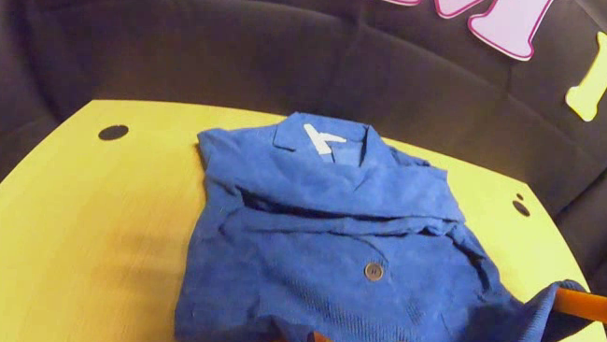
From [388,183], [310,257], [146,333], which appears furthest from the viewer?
[388,183]

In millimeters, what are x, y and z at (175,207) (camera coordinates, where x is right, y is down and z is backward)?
(-155, 45, -336)

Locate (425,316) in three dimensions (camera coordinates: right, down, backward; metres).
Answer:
(0.122, 0.154, -0.241)

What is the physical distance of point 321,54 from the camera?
0.459 meters

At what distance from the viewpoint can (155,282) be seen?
246 mm

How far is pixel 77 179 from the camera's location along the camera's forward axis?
349 mm

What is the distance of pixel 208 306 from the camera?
0.224 metres

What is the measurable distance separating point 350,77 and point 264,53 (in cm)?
14.9

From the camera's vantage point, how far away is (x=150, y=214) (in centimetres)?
32.0

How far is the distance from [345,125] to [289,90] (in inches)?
4.87

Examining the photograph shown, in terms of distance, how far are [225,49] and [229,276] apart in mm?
399

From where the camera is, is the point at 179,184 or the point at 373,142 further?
the point at 373,142

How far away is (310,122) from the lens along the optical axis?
54.0cm

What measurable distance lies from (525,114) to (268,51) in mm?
501

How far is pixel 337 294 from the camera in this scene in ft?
0.816

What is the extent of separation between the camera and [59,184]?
1.099ft

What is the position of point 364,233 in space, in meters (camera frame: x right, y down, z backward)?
(0.070, 0.078, -0.326)

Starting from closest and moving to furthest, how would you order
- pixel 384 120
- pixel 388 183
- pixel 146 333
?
pixel 146 333, pixel 388 183, pixel 384 120

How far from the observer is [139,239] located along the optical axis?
0.285m

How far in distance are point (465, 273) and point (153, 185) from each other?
424mm

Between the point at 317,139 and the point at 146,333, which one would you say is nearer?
the point at 146,333

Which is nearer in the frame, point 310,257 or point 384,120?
point 310,257

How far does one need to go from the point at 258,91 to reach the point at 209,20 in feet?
0.577
